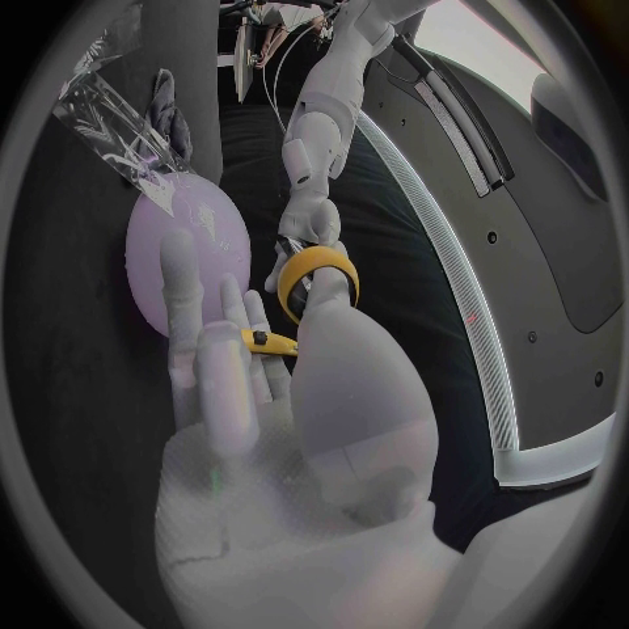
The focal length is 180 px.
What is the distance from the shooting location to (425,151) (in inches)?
46.28

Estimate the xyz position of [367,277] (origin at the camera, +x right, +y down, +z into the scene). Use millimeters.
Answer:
(347, -174, 1019)

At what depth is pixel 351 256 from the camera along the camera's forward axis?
3.406 ft

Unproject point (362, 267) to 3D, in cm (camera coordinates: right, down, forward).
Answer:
(31.8, -22.0, 102.9)

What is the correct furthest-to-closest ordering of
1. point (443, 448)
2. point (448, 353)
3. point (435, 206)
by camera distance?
point (435, 206), point (448, 353), point (443, 448)

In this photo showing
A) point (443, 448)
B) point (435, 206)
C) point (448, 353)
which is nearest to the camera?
point (443, 448)

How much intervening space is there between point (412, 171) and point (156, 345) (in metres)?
2.067

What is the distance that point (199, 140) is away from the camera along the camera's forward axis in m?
0.336

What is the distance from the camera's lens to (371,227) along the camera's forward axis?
3.855 feet

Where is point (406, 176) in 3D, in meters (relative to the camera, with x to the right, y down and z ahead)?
(0.989, -1.120, 1.430)

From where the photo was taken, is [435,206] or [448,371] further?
[435,206]

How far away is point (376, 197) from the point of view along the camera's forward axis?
1.338 metres

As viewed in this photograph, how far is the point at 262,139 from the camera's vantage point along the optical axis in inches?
51.32

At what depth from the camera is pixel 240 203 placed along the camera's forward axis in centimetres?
94.5

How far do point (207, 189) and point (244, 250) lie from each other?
0.227 feet

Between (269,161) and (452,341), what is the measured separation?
1748 millimetres

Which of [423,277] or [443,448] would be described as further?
[423,277]

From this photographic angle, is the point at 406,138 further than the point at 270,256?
Yes

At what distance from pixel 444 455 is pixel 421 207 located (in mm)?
1613

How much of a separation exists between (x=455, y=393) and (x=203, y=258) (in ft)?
4.433

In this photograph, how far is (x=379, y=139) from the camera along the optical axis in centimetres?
166.9

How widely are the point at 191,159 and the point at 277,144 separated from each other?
1352 mm

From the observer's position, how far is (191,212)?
12.7 centimetres
